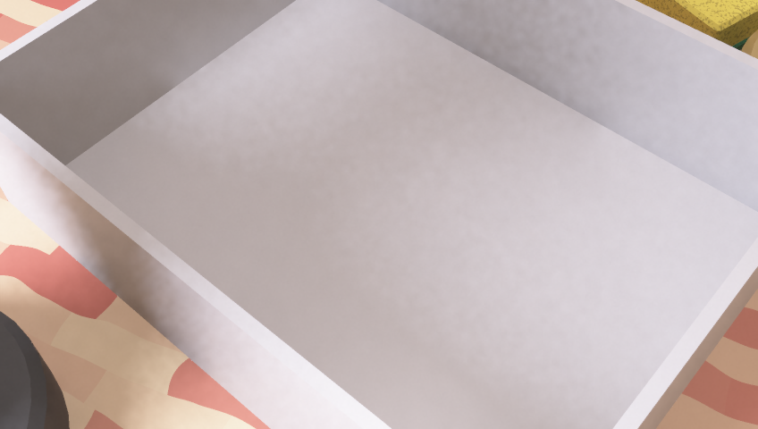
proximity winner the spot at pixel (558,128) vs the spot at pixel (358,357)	the spot at pixel (358,357)
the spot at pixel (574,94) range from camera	0.42 m
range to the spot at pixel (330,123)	0.42 m
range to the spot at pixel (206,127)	0.42 m
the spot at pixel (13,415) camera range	0.30 m
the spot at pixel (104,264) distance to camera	0.35 m
